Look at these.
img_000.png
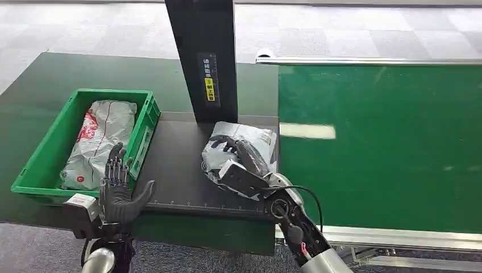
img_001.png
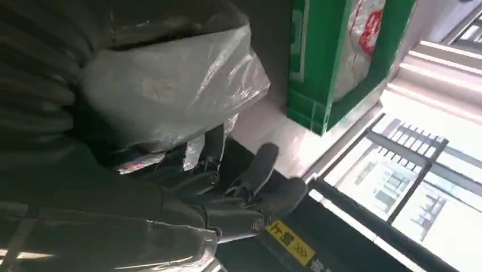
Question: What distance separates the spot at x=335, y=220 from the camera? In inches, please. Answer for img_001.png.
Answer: 11.9in

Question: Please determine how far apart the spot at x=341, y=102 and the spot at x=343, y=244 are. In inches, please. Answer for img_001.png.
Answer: 12.8in

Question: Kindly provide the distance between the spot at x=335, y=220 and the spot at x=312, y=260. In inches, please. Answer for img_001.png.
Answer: 2.3in

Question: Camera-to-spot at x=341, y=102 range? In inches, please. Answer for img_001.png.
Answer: 20.5in

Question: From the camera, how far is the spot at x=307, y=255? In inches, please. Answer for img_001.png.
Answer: 10.9in

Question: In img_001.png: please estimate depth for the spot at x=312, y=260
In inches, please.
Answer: 10.7in

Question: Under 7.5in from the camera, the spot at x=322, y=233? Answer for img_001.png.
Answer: no

